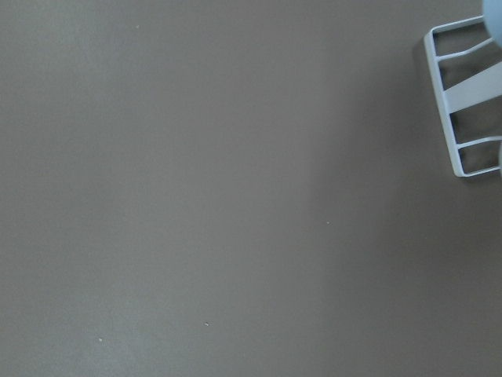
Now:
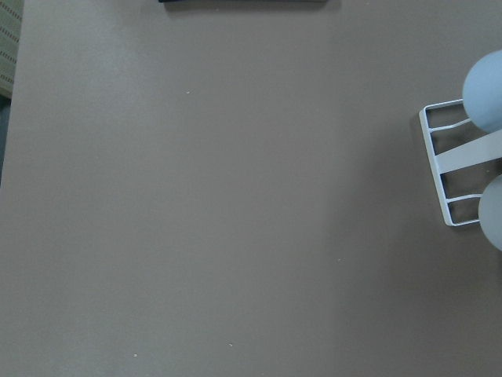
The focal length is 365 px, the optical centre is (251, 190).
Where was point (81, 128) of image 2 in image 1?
[53, 113]
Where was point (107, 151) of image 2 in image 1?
[83, 136]
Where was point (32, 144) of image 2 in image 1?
[3, 132]
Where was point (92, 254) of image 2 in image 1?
[72, 247]
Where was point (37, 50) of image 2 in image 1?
[2, 30]
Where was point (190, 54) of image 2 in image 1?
[167, 26]
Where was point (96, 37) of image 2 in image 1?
[64, 12]
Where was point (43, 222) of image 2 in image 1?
[19, 216]
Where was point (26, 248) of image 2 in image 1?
[3, 244]
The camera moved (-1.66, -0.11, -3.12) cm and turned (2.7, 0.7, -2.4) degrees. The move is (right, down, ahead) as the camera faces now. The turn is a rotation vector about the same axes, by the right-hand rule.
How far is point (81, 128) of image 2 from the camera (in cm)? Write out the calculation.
Same point in image 1: (53, 113)
Lens distortion: small
Without the rotation = (53, 113) rotated by (-2.7, -0.7, 2.4) degrees = (52, 122)
Disparity in x = 52 - 81 = -29 px
Pixels from centre = 52 - 251 = -199 px
Depth = (focal length × move right - pixels from centre × move ahead) / disparity = (365 × (-1.66) - (-199) × (-3.12)) / (-29) = (-605.9 - 620.88) / (-29) = -1226.78 / (-29) = 42.3 cm
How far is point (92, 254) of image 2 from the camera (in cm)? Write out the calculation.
Same point in image 1: (72, 247)
Lens distortion: small
Without the rotation = (72, 247) rotated by (-2.7, -0.7, 2.4) degrees = (62, 257)
Disparity in x = 62 - 92 = -30 px
Pixels from centre = 62 - 251 = -189 px
Depth = (focal length × move right - pixels from centre × move ahead) / disparity = (365 × (-1.66) - (-189) × (-3.12)) / (-30) = (-605.9 - 589.68) / (-30) = -1195.58 / (-30) = 39.9 cm
